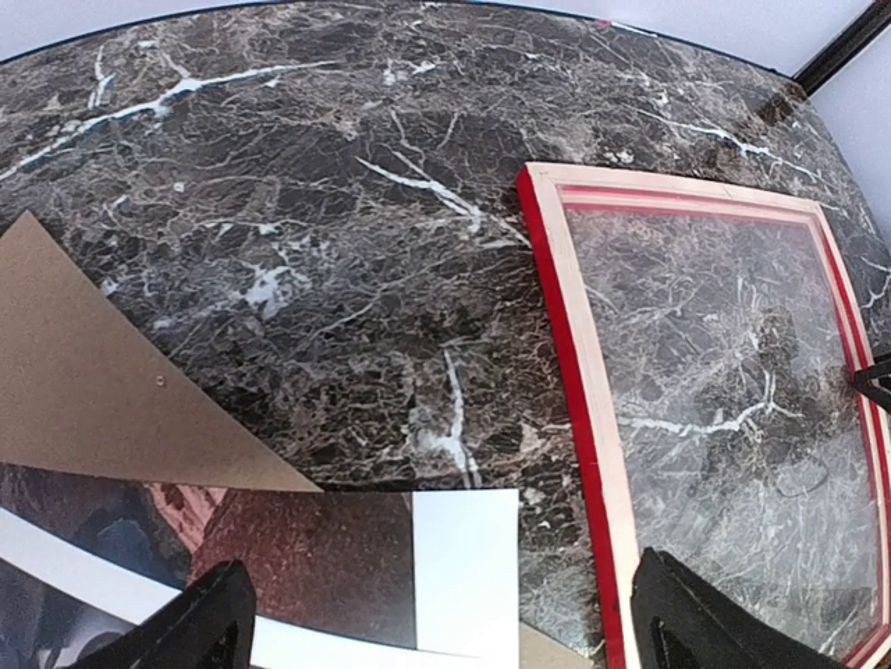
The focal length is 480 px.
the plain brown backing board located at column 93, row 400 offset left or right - 16.7 cm left
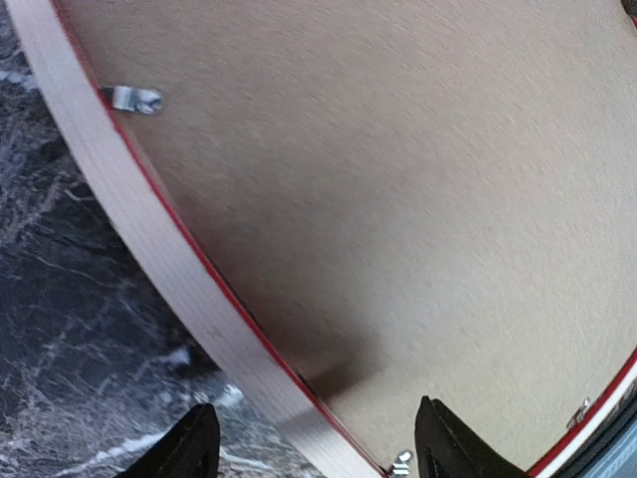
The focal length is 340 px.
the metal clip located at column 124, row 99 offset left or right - 6.3 cm left
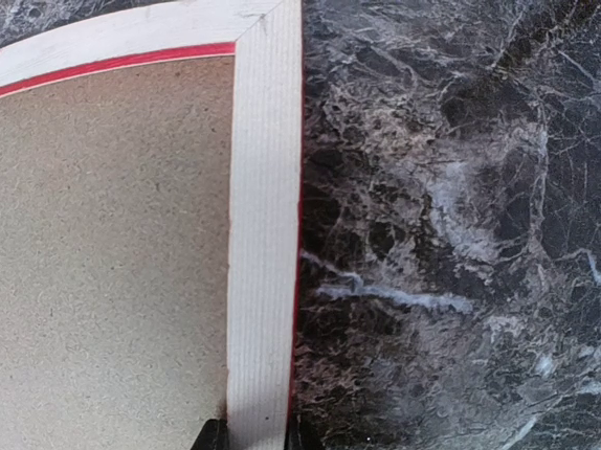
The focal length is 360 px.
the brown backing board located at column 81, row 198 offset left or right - 5.5 cm left
